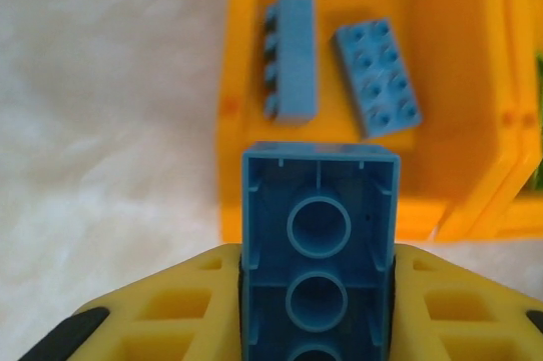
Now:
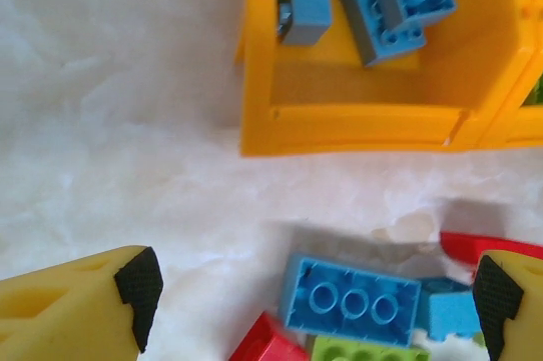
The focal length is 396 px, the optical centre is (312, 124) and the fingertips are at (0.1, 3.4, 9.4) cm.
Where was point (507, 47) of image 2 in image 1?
[489, 150]
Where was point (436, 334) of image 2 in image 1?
out of view
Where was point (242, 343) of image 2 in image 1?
out of view
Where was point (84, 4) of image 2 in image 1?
[89, 86]
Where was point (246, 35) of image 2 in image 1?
[217, 148]
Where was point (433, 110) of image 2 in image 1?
[417, 203]
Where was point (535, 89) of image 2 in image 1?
[534, 176]
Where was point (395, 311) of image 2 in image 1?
out of view
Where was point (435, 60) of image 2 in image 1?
[428, 143]
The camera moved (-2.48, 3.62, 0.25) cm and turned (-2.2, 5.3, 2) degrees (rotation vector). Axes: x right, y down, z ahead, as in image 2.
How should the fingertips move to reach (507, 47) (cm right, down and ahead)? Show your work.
Same point in image 1: (489, 150)
Lens distortion: small
Corrected for the turn = (489, 150) rotated by (2.2, -5.3, -2) degrees = (447, 129)
Parallax in y = 129 - 47 = 82 px
Pixels from centre = 129 - 124 = 5 px
Depth = (focal length * move down - pixels from centre * move ahead) / parallax = (396 * 3.62 - 5 * 0.25) / 82 = (1433.52 - 1.25) / 82 = 1432.27 / 82 = 17.5 cm
Right of the camera = (x - centre x) * depth / focal length = (507 - 312) * 17.5 / 396 = 8.6 cm
Down from the camera = (y - centre y) * depth / focal length = (47 - 124) * 17.5 / 396 = -3.4 cm
From the fingertips = (right, down, depth) - fingertips = (8.6, -3.4, 17.5) - (0.1, 3.4, 9.4) = (8.5, -6.8, 8.1) cm
If I closed now, would that point be between the fingertips? no
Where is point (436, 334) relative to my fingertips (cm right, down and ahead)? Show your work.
Same point in image 1: out of view, so can't triangulate
Estimated depth: about 18.5 cm
Right of the camera: about 5.8 cm
Down from the camera: about 10.0 cm
From the fingertips = (right, down, depth) - fingertips = (5.8, 10.0, 18.5) - (0.1, 3.4, 9.4) = (5.7, 6.6, 9.1) cm
If I closed now, would that point be between the fingertips? no
